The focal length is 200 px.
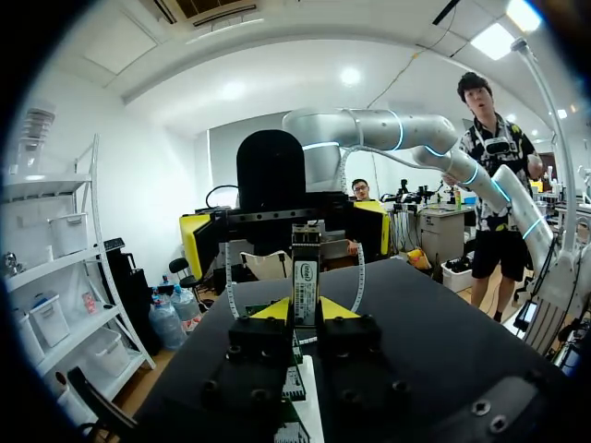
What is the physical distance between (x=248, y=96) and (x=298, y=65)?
85.2cm

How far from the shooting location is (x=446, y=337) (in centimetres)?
24.5

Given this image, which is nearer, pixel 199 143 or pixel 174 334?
pixel 174 334

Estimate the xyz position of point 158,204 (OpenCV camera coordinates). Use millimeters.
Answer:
(-1847, -267, 1942)

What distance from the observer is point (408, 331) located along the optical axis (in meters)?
0.304

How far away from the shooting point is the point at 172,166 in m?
2.271

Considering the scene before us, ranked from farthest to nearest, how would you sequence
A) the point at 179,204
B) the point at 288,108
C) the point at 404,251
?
1. the point at 288,108
2. the point at 179,204
3. the point at 404,251

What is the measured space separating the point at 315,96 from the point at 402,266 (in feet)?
9.060

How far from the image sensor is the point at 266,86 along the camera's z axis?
1.984 meters

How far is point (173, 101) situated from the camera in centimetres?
162.9

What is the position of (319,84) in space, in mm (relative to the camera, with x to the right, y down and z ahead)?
(209, -1896, 2105)

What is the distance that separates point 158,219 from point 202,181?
1.252 m

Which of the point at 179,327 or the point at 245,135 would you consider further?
the point at 245,135

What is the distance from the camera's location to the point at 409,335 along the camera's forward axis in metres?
0.293

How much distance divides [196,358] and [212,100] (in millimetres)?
2745

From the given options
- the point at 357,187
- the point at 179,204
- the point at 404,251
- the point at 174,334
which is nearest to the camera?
the point at 174,334

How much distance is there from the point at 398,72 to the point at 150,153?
3360 mm

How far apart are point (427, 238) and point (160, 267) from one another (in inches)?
120.53

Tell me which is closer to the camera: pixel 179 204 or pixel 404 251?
pixel 404 251

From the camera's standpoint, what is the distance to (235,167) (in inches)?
116.60

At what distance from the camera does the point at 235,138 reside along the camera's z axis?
114.05 inches

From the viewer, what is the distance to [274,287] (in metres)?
0.641

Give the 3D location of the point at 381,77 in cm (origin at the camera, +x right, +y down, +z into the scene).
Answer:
(104.6, -199.5, 190.8)
